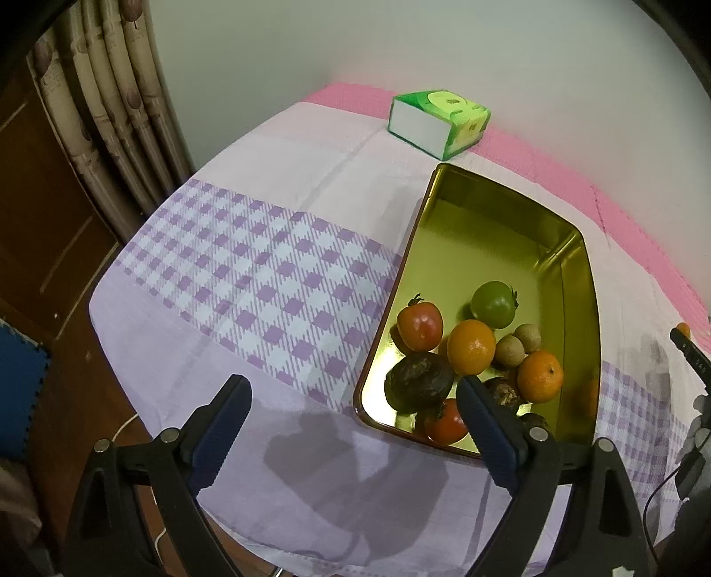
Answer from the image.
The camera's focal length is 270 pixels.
How far away from the viewer does the green tomato sit?

Approx. 0.183 meters.

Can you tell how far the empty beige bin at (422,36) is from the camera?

No empty beige bin visible.

closer one? the gold tin at (573,284) / the point at (334,437)

The point at (334,437).

Estimate the distance between the camera and the point at (185,368).

Approx. 0.174 meters.

Say how far the point at (204,262) is from the tabletop at (249,275).

Approx. 0.050 meters.

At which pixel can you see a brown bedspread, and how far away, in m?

No brown bedspread in this image.

Camera distance of the point at (465,478)?

Approx. 0.150 meters.

